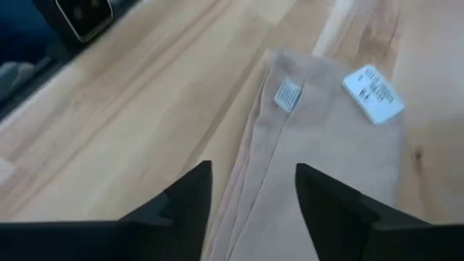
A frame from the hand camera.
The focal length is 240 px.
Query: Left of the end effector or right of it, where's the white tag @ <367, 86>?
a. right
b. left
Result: a.
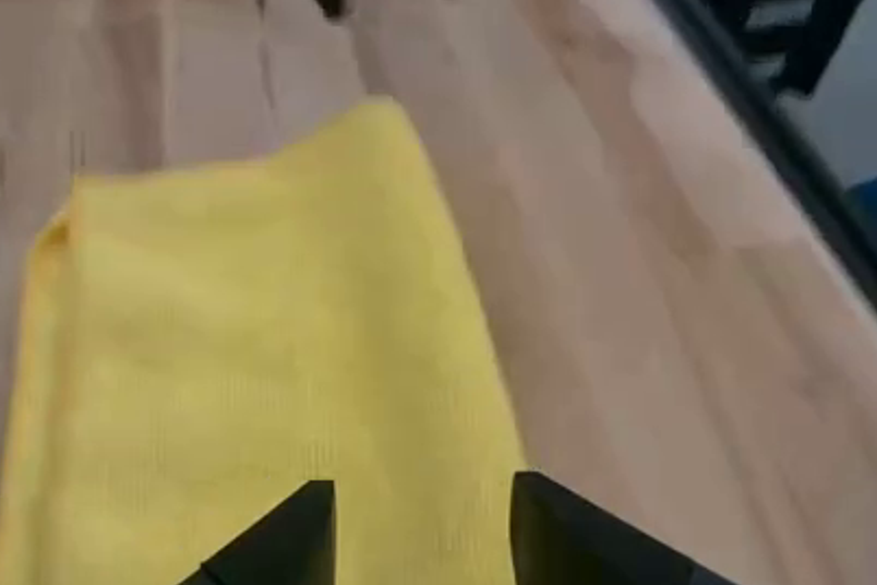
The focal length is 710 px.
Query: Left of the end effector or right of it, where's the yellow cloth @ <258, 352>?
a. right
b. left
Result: b.
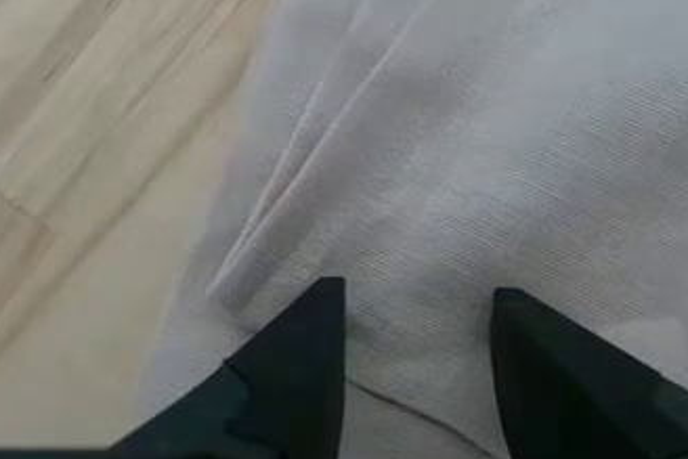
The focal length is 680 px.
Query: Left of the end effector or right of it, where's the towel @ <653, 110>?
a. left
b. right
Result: b.
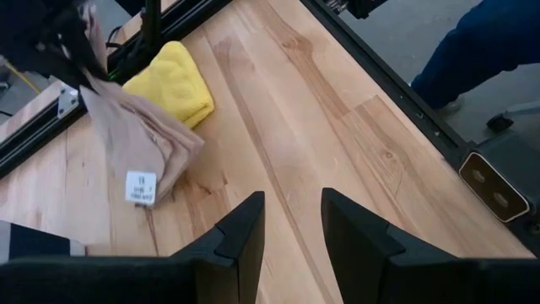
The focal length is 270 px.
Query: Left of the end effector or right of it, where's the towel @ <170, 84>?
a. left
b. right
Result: a.
